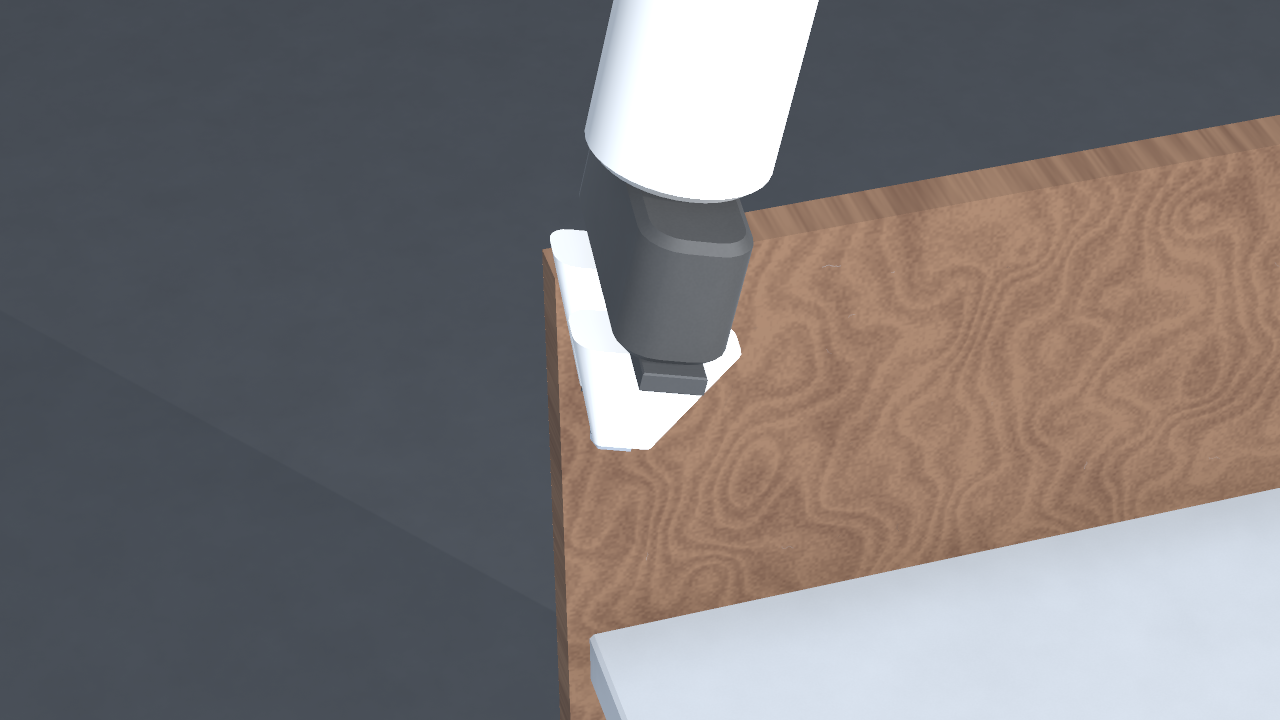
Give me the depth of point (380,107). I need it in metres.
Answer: 2.923 m.
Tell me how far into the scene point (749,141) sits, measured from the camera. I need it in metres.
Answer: 0.748 m.
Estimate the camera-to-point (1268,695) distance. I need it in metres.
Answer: 1.200 m.
